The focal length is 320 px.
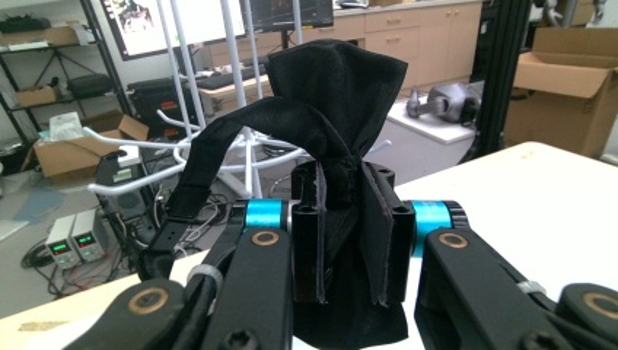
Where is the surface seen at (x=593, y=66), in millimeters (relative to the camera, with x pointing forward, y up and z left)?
(1648, 571, -1493)

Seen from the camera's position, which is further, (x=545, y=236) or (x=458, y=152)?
(x=458, y=152)

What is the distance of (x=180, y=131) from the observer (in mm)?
2659

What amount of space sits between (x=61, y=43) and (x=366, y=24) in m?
2.38

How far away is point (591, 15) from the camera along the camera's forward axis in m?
2.75

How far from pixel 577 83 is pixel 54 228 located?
8.701 ft

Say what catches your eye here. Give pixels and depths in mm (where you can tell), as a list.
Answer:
- strap [219, 146]
- black cloth [343, 94]: 90 mm

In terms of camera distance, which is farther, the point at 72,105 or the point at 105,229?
the point at 72,105

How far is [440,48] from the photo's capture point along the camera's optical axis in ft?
10.55

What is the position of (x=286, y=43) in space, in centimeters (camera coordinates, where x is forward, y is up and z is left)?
(187.9, 78.6, 13.6)

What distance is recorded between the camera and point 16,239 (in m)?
1.65

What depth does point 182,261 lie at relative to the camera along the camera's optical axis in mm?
443

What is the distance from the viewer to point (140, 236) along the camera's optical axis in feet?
4.67

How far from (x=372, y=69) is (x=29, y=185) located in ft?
9.23

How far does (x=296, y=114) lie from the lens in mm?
88

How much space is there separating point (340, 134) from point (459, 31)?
12.417 ft

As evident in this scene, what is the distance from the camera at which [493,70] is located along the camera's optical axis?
132.0 centimetres

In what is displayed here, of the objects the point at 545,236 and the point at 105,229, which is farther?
the point at 105,229
